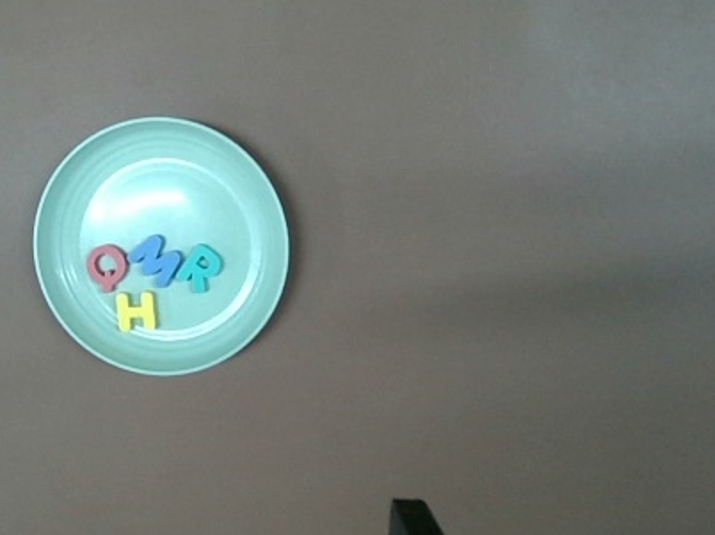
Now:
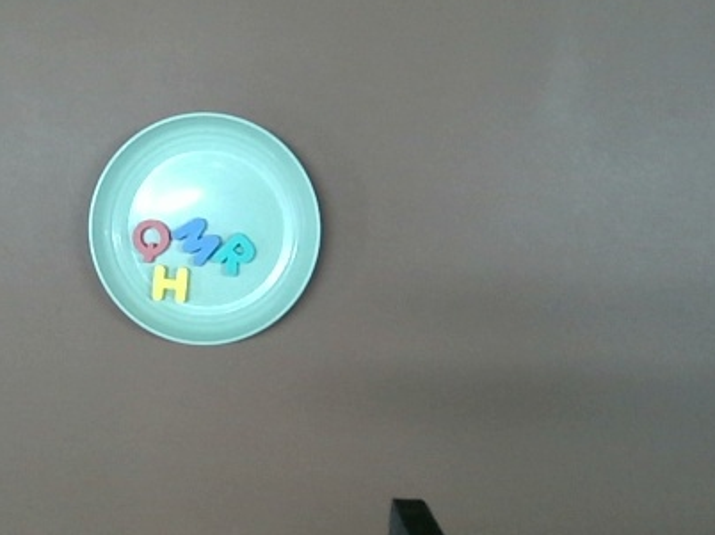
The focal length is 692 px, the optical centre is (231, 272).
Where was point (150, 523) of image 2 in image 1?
out of view
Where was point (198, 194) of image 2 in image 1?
[149, 209]
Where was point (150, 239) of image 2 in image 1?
[106, 266]
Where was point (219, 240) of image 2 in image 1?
[181, 256]
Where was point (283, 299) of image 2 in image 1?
[259, 312]
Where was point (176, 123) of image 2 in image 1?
[109, 136]
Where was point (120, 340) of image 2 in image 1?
[95, 379]
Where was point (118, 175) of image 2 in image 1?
[57, 203]
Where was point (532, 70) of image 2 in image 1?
[508, 0]
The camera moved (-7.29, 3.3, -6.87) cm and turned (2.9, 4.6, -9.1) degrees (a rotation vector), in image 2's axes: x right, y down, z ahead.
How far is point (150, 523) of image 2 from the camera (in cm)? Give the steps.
Match in image 1: out of view, so can't triangulate
Depth ≈ 63.9 cm
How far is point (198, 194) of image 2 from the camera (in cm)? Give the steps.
Match in image 1: (149, 209)
Lens distortion: small
With the camera's turn undone = (149, 209) rotated by (-2.9, -4.6, 9.1) degrees = (101, 227)
Disparity in x = 101 - 198 = -97 px
Pixels from centre = 101 - 231 = -130 px
Depth = (focal length * move right - pixels from centre * move ahead) / disparity = (692 * (-7.29) - (-130) * (-6.87)) / (-97) = (-5044.68 - 893.1) / (-97) = -5937.78 / (-97) = 61.2 cm
